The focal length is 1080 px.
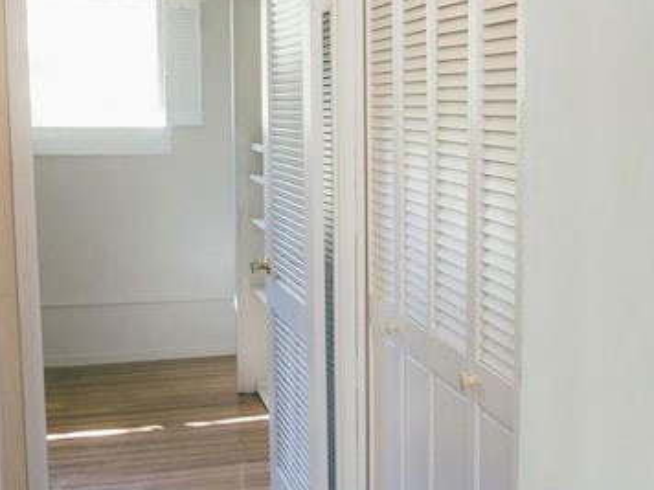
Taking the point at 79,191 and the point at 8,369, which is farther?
the point at 79,191

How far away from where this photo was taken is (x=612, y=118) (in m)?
1.78

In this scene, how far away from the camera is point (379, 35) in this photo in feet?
8.73

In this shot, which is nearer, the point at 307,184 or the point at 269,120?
the point at 307,184

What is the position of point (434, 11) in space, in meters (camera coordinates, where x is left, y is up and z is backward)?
(-0.23, 0.49, -2.26)

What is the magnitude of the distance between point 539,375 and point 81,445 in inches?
134

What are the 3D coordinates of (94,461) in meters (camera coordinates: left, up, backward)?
(0.96, -0.90, -4.59)

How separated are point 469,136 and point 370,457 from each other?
1.12 meters

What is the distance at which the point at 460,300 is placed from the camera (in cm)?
223

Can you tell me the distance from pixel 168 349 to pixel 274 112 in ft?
10.4

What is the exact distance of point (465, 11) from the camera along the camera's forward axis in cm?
210

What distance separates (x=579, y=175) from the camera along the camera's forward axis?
5.84 ft

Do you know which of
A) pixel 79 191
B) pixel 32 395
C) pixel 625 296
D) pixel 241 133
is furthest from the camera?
pixel 79 191

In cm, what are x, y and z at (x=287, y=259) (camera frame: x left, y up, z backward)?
(12, -5, -341)

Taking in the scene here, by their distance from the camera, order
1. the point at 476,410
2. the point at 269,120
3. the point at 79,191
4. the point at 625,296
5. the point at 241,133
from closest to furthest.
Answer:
1. the point at 625,296
2. the point at 476,410
3. the point at 269,120
4. the point at 241,133
5. the point at 79,191

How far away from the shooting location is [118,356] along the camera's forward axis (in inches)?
251

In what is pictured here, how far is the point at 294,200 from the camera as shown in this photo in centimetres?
329

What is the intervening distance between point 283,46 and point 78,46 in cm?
310

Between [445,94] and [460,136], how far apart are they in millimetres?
116

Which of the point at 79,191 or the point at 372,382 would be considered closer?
the point at 372,382

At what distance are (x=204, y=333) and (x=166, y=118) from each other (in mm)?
1273

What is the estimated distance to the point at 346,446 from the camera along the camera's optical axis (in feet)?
9.54

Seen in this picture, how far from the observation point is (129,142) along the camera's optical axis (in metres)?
6.27
